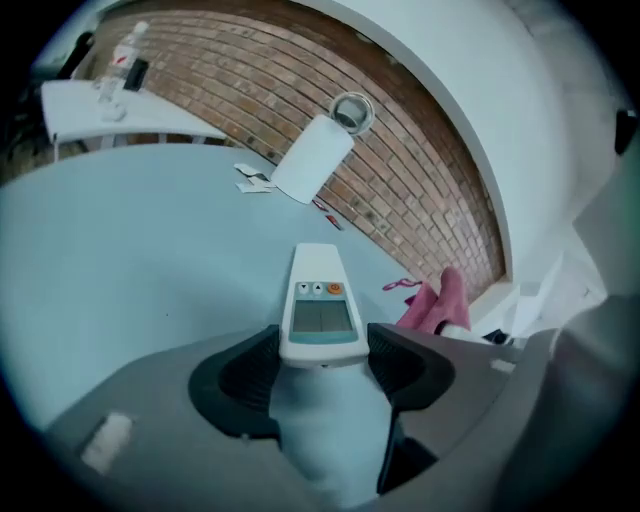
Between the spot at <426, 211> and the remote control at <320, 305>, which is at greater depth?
the spot at <426, 211>

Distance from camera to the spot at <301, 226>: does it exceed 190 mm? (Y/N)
Y

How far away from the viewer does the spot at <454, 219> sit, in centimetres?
67.3 cm

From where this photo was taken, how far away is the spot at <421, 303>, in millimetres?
130 mm

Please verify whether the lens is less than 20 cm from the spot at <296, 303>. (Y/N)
Y

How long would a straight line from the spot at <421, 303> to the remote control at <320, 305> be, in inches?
4.1 in

